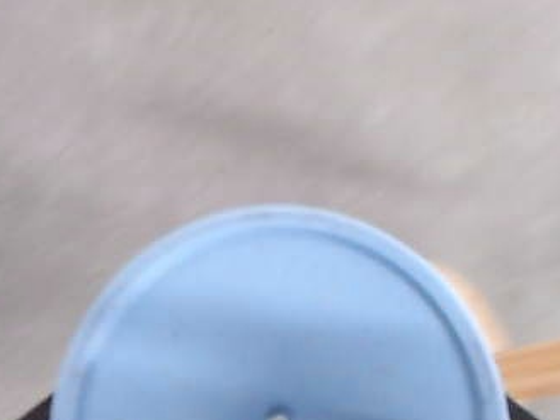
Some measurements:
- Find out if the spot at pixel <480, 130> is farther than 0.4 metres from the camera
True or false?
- true
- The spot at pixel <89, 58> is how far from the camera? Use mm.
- 403 millimetres
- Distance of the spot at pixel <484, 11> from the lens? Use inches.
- 24.3 inches
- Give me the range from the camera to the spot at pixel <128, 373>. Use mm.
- 97 millimetres
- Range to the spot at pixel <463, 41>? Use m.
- 0.591 metres
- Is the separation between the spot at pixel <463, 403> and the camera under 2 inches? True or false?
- false
